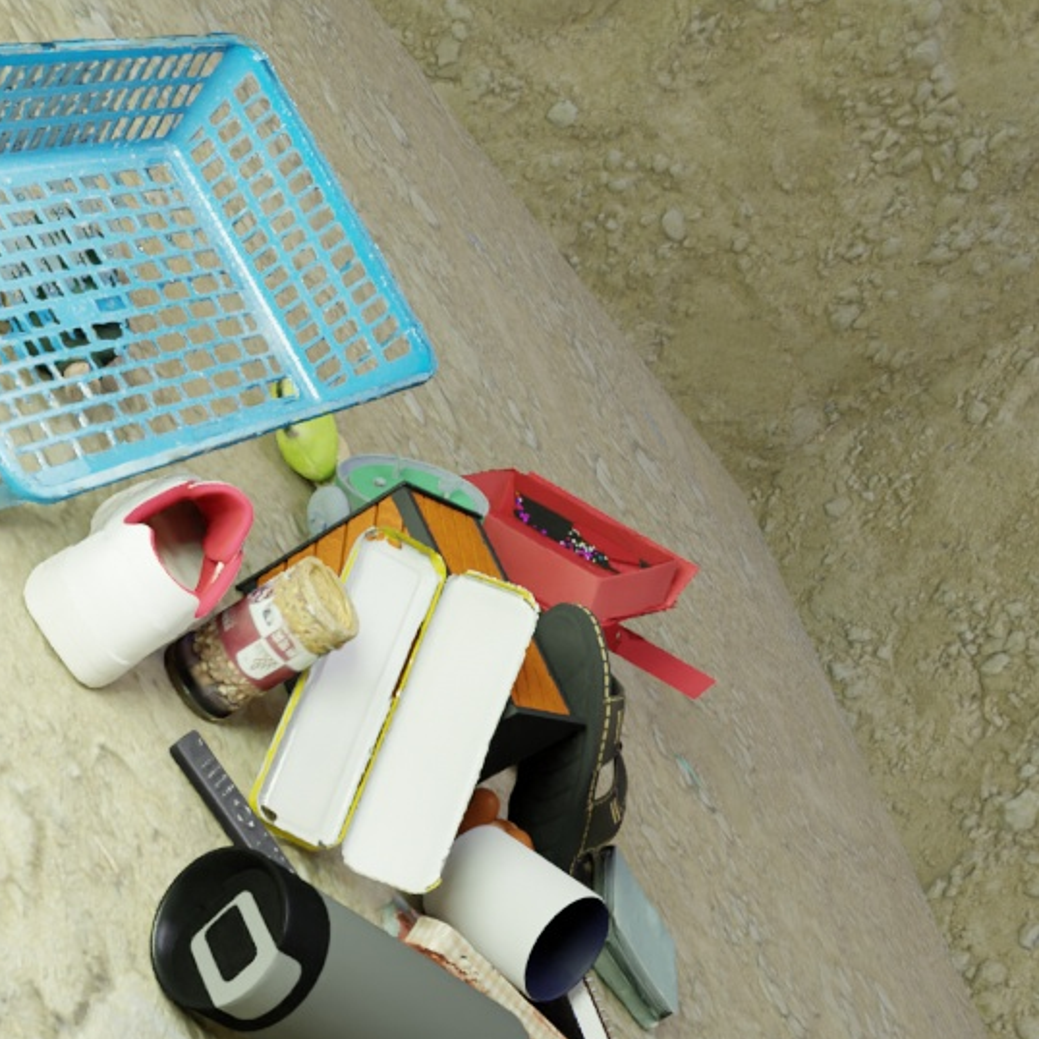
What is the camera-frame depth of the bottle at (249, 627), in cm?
104.8
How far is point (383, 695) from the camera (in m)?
1.061
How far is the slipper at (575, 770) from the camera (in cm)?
132.9
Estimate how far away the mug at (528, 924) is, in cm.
117.3
